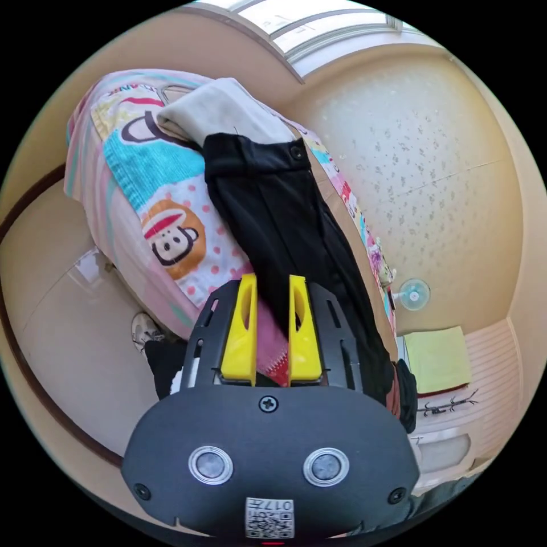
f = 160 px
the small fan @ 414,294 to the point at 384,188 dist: 1.33 m
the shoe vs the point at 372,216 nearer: the shoe
